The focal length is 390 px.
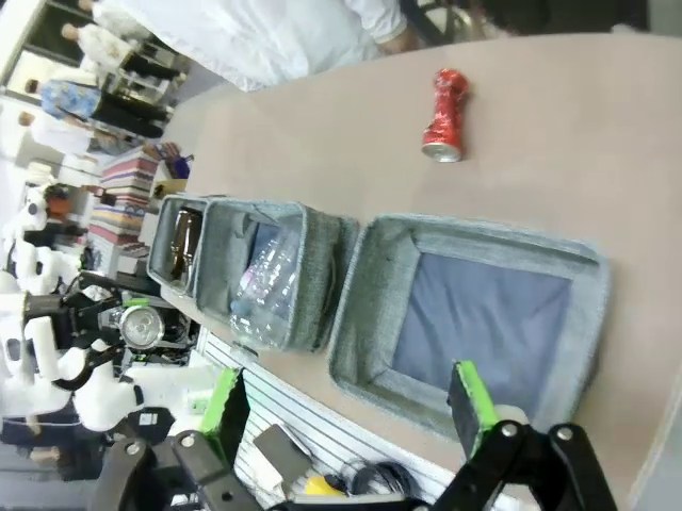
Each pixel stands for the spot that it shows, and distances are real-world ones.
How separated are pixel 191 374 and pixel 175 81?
4454 millimetres

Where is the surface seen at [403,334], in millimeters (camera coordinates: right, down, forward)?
(80, 94, 492)

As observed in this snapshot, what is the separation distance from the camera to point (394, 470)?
602 millimetres

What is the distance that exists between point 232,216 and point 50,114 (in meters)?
4.081

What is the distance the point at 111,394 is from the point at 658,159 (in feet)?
3.693

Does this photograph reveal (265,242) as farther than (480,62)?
Yes

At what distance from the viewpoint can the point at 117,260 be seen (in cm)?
207.9

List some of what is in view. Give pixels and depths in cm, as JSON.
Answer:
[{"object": "red can", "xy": [443, 115], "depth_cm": 47.1}, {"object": "basket", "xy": [367, 310], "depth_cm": 49.9}]

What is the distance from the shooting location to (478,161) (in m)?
0.473

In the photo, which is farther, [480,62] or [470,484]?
[480,62]

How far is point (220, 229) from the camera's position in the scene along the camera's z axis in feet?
2.408

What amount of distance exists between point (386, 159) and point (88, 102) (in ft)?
13.807

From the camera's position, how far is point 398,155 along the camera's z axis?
0.565 m

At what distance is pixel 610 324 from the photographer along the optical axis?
334mm

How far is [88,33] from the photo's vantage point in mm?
3007

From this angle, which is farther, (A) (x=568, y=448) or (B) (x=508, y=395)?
(B) (x=508, y=395)

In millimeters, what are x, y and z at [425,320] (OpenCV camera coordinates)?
(106, 74, 477)

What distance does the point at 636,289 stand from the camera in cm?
31.9
